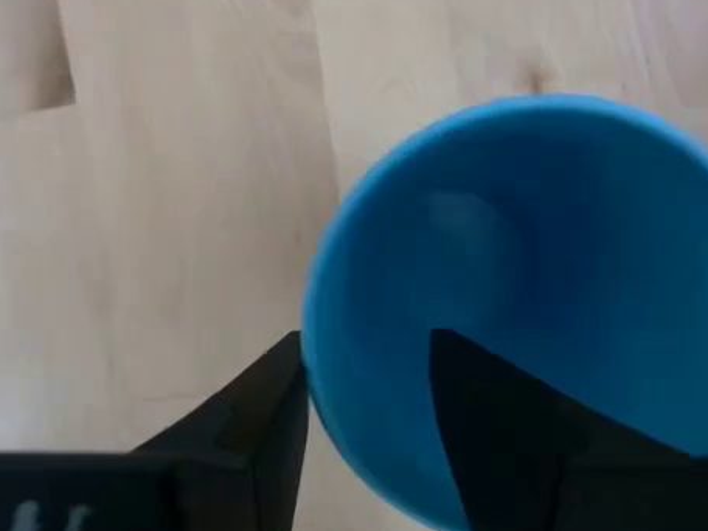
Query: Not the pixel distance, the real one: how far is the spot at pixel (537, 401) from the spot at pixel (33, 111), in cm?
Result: Approx. 21.0 cm.
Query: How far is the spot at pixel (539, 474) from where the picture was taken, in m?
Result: Approx. 0.064 m.
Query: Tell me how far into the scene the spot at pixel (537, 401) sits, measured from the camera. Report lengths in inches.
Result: Approx. 2.8 in.
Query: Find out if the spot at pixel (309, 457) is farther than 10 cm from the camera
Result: Yep.
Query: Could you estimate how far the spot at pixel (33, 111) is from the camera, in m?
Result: Approx. 0.190 m.
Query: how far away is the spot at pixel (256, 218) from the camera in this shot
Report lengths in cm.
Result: Approx. 19.0 cm.
